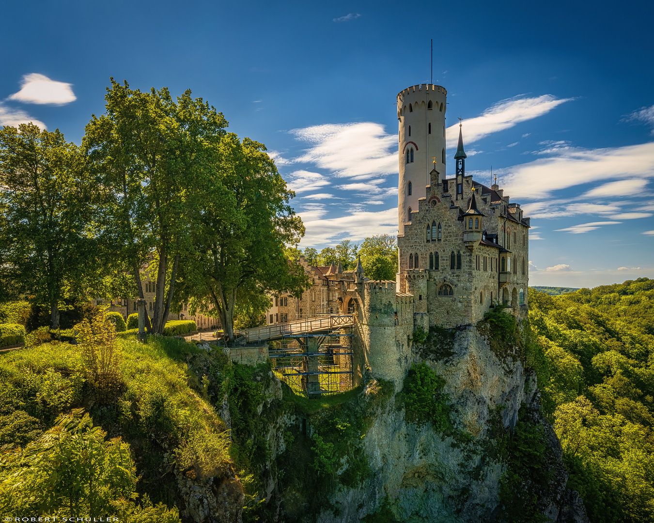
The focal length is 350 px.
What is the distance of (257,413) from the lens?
23.9 m

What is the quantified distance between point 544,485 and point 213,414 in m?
30.6

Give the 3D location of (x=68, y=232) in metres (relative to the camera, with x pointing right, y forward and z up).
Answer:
(-15.54, 21.02, 1.76)

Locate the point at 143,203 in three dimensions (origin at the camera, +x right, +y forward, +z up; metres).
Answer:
(-11.69, 22.33, 3.72)

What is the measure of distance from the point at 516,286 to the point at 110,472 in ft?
134

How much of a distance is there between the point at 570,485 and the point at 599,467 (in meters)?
6.39

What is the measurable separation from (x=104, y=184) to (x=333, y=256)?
54138 mm

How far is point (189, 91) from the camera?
78.7 ft

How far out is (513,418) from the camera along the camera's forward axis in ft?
111

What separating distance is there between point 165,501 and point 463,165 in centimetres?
3433

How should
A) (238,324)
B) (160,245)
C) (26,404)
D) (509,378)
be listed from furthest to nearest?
(238,324) → (509,378) → (160,245) → (26,404)

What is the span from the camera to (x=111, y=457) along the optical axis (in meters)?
8.78

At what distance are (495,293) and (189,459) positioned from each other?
31.6 meters

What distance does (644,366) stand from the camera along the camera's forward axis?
6538cm

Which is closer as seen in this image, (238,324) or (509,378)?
(509,378)

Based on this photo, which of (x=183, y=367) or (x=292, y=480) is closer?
(x=183, y=367)

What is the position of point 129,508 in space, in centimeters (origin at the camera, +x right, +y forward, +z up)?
(-480, 849, -600)

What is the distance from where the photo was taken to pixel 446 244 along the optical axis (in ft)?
103

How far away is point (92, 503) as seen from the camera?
301 inches

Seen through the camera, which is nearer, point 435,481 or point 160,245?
point 160,245

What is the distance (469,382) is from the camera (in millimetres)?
30219

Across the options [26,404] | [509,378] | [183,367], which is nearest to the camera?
[26,404]

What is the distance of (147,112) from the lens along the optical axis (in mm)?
22172
